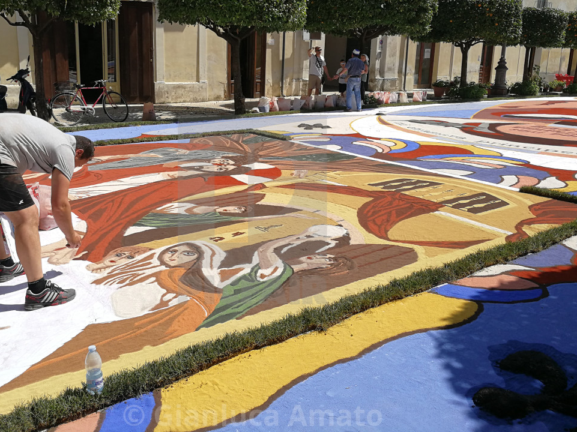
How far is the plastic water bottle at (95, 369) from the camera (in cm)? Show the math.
Edge pixels: (92, 345), (95, 392)
Physical size ≈ 24.4 cm
Size in the image = √((95 - 92)² + (392 - 345)²) = 47 px
Focal length ≈ 530 px
Depth = focal length · physical size / size in the image = 530 · 24.4 / 47 = 275.1 cm
